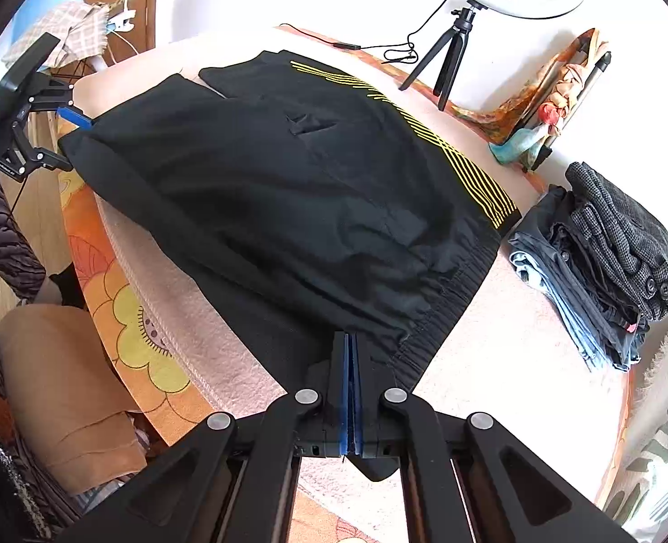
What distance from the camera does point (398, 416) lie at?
71 mm

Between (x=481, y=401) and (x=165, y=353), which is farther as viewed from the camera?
(x=481, y=401)

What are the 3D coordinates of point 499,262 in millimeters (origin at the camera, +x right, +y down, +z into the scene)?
(178, -9, 263)

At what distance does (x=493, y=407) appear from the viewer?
18.5cm

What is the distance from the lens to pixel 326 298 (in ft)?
0.615

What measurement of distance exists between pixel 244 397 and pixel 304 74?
0.436 m

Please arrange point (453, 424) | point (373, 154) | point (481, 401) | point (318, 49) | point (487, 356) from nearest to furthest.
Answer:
point (453, 424)
point (481, 401)
point (487, 356)
point (373, 154)
point (318, 49)

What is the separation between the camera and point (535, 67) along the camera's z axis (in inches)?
11.69

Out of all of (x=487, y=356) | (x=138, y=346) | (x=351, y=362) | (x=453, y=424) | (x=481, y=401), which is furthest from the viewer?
(x=487, y=356)

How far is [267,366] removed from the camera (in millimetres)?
163

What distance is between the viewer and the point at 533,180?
39.8 cm

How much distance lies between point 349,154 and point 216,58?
0.364m

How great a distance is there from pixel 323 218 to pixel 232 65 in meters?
0.359

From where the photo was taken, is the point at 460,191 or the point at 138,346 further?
the point at 460,191

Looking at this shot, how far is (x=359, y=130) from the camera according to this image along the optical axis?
11.16 inches

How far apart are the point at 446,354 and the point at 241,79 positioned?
42.0 cm

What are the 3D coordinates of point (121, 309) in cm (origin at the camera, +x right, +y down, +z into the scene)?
(-15.2, 2.7, 15.5)

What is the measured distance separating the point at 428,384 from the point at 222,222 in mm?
193

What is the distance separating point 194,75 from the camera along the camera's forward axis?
314 mm

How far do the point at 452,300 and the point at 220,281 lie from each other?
0.172 meters

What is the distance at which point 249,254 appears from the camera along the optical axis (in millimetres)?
188

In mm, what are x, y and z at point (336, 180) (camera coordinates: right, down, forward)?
(2, -79, 234)

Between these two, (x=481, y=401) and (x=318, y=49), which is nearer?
(x=481, y=401)
